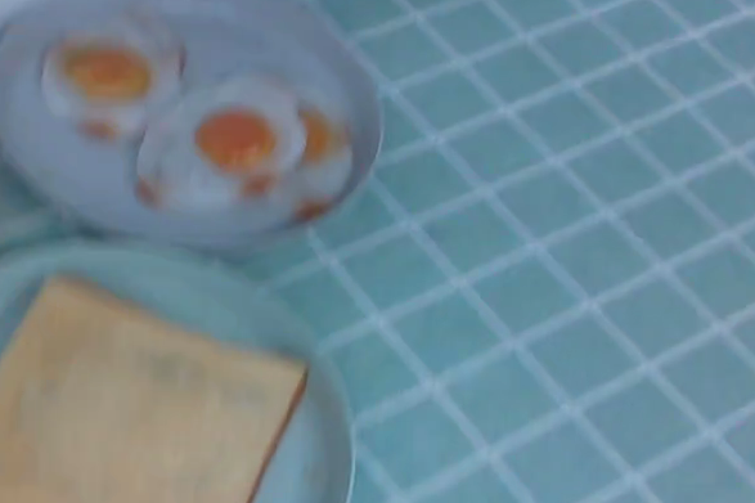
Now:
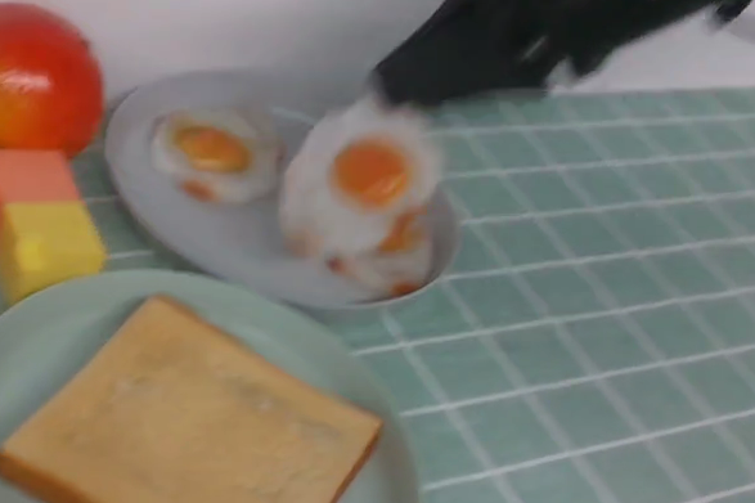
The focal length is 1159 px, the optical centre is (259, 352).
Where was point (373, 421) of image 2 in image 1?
[297, 367]
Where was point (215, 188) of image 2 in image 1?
[115, 121]
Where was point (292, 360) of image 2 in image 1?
[207, 311]
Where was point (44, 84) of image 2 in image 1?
out of view
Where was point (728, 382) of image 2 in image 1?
[674, 220]
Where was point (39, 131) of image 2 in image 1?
out of view
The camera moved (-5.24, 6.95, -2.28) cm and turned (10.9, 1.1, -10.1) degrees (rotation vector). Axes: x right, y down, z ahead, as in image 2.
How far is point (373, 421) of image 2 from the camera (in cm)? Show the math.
Same point in image 1: (297, 367)
Lens distortion: small
Without the rotation = (297, 367) rotated by (-10.9, -1.1, 10.1) degrees = (252, 594)
Disparity in y = 594 - 421 = 173 px
Pixels from centre = 594 - 352 = 242 px
Depth = (focal length * move down - pixels from centre * move ahead) / disparity = (1159 * 6.95 - 242 * (-2.28)) / 173 = (8055.05 - (-551.76)) / 173 = 8606.81 / 173 = 49.8 cm
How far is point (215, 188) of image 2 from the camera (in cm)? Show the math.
Same point in image 1: (115, 121)
Lens distortion: small
Without the rotation = (115, 121) rotated by (-10.9, -1.1, 10.1) degrees = (118, 320)
Disparity in y = 320 - 188 = 132 px
Pixels from centre = 320 - 352 = -32 px
Depth = (focal length * move down - pixels from centre * move ahead) / disparity = (1159 * 6.95 - (-32) * (-2.28)) / 132 = (8055.05 - 72.96) / 132 = 7982.09 / 132 = 60.5 cm
